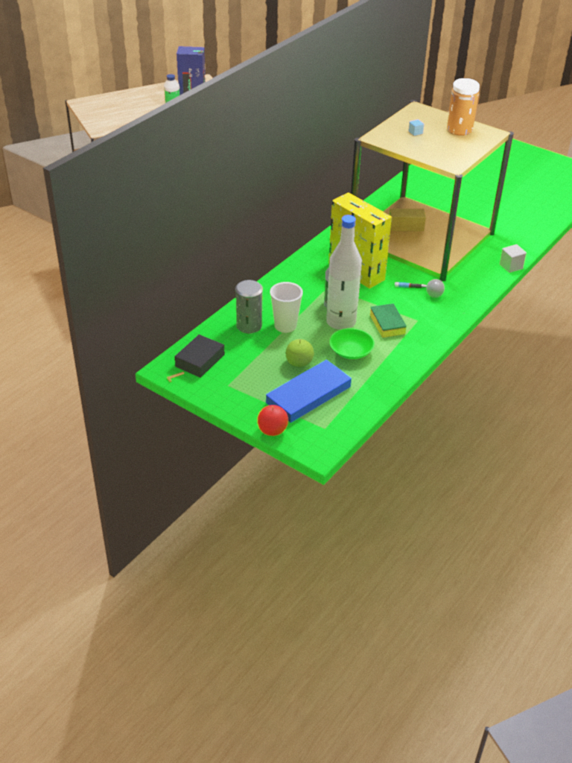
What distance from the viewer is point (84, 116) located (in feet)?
11.56

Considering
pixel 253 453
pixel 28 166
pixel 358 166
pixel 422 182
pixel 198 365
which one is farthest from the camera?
pixel 28 166

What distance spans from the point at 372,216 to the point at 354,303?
0.803ft

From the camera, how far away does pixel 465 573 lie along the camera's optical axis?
3046mm

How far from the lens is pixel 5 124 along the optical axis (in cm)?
434.0

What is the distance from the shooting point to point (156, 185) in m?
2.38

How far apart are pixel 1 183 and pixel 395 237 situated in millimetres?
2444

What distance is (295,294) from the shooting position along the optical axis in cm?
242.6

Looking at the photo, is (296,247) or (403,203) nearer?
(403,203)

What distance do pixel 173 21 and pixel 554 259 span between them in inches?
79.21

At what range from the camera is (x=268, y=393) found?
2.23 m

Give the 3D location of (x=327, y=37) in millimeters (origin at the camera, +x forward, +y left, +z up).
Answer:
(2735, -116, 963)

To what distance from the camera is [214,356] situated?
232.6 centimetres

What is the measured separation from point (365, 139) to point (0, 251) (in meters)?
2.30

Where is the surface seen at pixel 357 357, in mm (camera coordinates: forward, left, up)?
(2335, -172, 58)

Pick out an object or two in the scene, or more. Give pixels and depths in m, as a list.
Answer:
- block (415, 127): 2.547 m

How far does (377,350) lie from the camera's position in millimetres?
2395

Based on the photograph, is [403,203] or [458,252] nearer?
[458,252]
